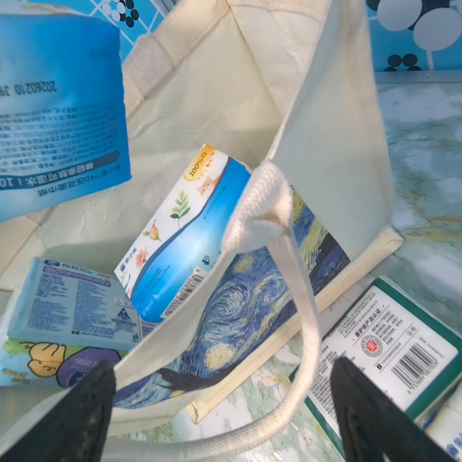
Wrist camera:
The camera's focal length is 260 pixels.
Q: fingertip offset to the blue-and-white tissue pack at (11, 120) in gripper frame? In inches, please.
left by 4.1 inches; up by 2.9 inches; forward by 2.9 inches
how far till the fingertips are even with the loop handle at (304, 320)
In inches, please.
2.0 inches
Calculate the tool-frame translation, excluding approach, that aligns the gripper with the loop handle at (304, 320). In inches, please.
right by 2.0 inches; down by 1.0 inches
